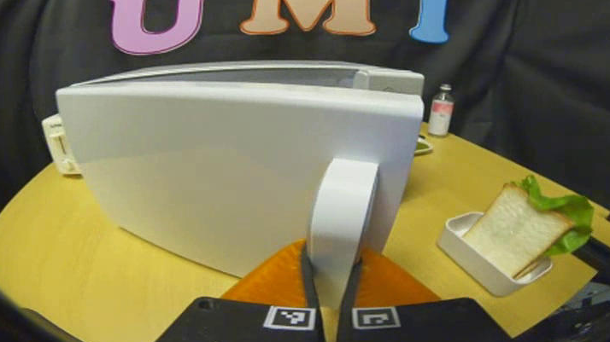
- I want to know how far the point at (x=462, y=31) is from the point at (x=249, y=302). Answer in centimetres.
- approximately 87.5 cm
- Which one is closer up, the point at (x=290, y=28) or the point at (x=249, y=302)?
- the point at (x=249, y=302)
- Quick one: depth of the point at (x=452, y=281) (centimetres)?
- approximately 25.3 cm
- The point at (x=311, y=113) further away than the point at (x=307, y=18)? Yes or no?
- no
